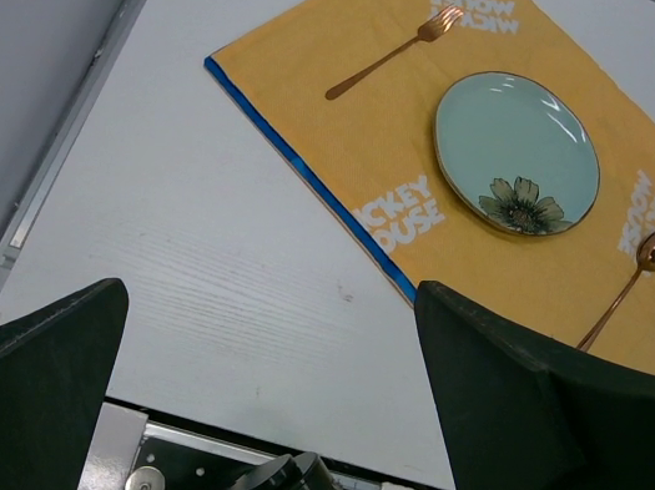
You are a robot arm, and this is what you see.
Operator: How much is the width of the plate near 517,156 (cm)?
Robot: Somewhere near 19.6 centimetres.
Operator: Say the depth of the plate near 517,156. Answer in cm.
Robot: About 53.5 centimetres from the camera.
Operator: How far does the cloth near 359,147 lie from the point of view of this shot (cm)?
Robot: About 50.3 centimetres.
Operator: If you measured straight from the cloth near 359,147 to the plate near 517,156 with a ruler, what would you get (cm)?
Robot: 18.1 centimetres
